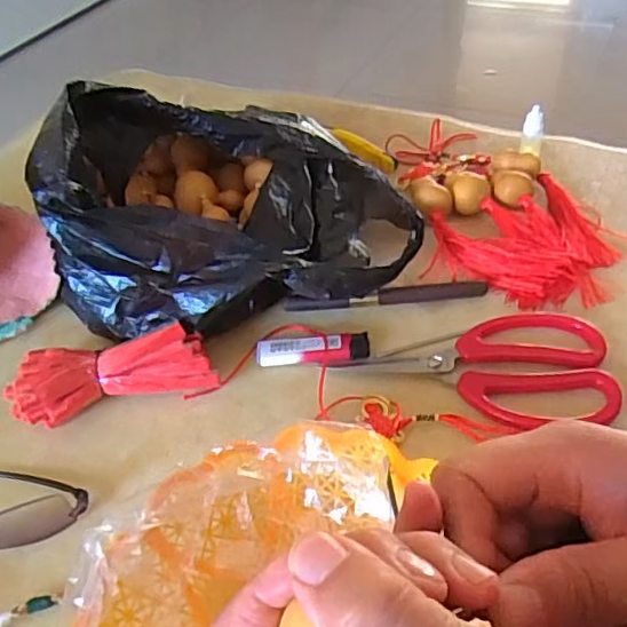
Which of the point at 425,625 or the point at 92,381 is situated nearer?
the point at 425,625

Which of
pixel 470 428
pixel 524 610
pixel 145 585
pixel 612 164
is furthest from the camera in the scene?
pixel 612 164

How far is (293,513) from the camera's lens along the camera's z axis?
0.362 meters

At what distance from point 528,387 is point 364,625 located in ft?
1.023

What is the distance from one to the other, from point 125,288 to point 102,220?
0.051m

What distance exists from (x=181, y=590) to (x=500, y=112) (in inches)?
61.71

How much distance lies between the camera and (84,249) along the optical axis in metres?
0.461

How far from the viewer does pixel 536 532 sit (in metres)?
0.223

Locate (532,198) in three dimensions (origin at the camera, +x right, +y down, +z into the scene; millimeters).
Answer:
(186, -98, 548)

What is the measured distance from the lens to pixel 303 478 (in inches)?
14.18

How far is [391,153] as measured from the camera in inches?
25.36

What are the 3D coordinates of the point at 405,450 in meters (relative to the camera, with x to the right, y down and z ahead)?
(0.058, 0.086, 0.405)

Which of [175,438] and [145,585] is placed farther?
[175,438]

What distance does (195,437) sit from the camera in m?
0.429

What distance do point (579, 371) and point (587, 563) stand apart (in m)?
0.257

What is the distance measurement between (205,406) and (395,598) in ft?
1.030

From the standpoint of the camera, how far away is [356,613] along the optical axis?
143mm

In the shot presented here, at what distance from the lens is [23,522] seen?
1.231ft

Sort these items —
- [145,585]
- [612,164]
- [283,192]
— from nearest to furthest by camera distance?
[145,585]
[283,192]
[612,164]

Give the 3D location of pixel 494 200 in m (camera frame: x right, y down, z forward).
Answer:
(0.155, -0.096, 0.549)

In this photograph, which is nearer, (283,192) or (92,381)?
(92,381)

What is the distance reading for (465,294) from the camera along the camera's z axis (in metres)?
0.493

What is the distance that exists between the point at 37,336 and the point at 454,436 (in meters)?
0.326
